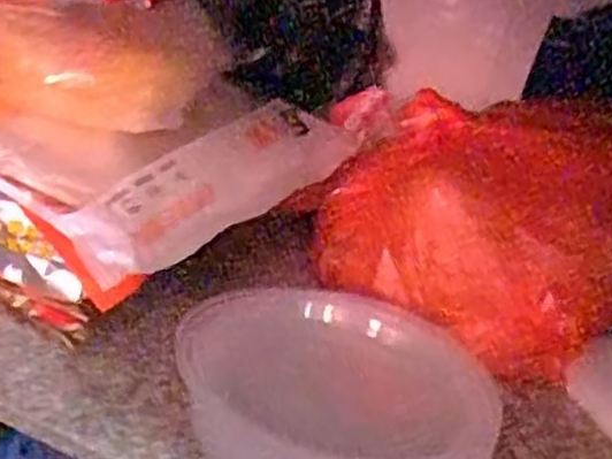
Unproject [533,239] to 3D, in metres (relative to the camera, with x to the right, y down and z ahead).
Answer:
(0.150, 0.007, 0.577)

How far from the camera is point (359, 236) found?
0.617m

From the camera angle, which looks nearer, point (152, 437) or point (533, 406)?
point (152, 437)

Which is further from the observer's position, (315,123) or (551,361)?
(315,123)

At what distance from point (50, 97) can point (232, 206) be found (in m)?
0.137

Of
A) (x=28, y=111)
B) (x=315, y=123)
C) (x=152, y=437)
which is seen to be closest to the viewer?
(x=152, y=437)

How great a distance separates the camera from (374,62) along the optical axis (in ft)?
2.744

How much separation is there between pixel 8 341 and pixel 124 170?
140mm

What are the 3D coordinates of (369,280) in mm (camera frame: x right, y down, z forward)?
(44, 35, 596)

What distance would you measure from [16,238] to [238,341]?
0.158 m

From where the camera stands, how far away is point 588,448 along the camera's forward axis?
53.9 cm

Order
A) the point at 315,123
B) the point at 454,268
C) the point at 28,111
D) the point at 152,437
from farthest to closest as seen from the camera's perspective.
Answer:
the point at 315,123 > the point at 454,268 > the point at 28,111 > the point at 152,437

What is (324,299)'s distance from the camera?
54.7 centimetres

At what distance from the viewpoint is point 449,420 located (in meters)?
0.500

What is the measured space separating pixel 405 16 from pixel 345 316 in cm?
77.9

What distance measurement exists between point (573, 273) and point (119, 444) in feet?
1.011

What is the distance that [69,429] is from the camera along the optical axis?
1.567 feet

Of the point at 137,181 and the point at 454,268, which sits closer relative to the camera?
the point at 137,181

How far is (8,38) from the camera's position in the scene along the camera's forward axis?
0.545 metres

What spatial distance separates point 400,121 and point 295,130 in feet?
0.289

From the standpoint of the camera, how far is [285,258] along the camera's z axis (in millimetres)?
630

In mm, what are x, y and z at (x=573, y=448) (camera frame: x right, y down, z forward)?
(165, 136, 537)

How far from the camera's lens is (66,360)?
0.532 meters
